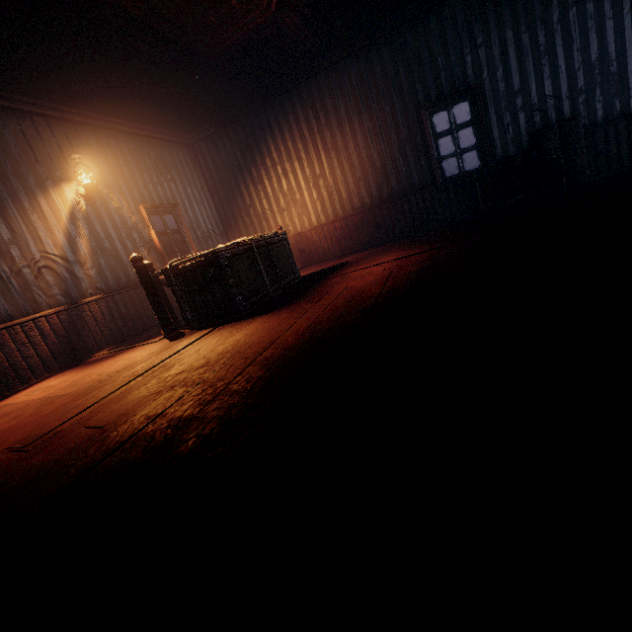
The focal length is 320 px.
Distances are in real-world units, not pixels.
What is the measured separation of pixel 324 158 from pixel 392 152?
1.51 meters

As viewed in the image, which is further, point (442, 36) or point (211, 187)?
point (211, 187)

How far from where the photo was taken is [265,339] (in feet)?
8.61

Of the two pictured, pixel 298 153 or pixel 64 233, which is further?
pixel 298 153

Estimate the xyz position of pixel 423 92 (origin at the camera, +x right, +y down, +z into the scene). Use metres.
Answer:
(2.09, -4.36, 6.16)

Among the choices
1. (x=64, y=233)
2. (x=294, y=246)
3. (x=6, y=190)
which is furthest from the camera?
(x=294, y=246)

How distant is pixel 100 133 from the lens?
19.3 feet

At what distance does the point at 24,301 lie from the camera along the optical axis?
434cm

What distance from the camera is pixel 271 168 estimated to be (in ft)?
25.1

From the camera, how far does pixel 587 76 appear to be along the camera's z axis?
535cm

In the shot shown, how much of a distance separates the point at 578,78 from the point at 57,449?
333 inches

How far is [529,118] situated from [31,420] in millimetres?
8312

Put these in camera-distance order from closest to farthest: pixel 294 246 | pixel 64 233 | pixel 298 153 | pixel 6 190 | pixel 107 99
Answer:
1. pixel 6 190
2. pixel 64 233
3. pixel 107 99
4. pixel 298 153
5. pixel 294 246

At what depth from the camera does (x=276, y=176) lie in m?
7.67

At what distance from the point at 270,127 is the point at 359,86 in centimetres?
217

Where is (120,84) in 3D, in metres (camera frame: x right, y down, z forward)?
(-3.22, -3.82, 5.21)

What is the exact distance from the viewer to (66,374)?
4.16 meters

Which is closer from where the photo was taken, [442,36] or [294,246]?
[442,36]

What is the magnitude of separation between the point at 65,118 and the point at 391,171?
236 inches

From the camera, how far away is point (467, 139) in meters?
15.4

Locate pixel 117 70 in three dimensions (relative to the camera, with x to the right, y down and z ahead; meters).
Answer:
(-3.07, -3.78, 4.87)

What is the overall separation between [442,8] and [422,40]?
0.53 metres

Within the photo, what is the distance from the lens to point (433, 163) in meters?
6.43
